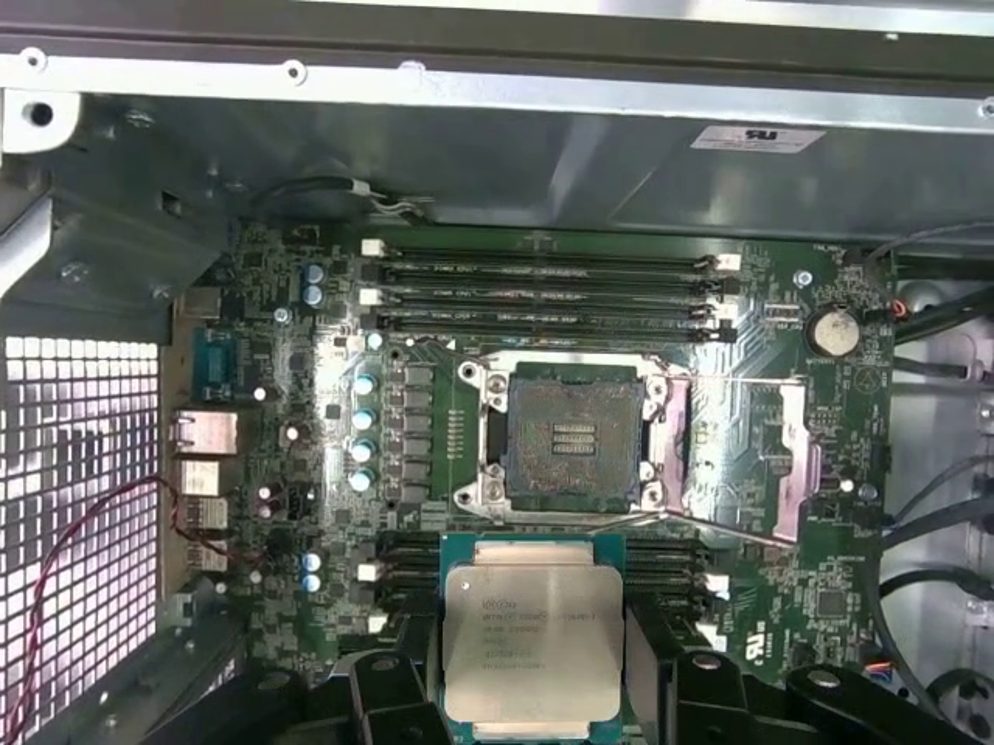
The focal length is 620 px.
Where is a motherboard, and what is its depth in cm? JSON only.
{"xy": [406, 387], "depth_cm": 27.1}
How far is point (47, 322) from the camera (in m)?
0.171
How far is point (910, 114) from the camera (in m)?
0.124
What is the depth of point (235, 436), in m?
0.242
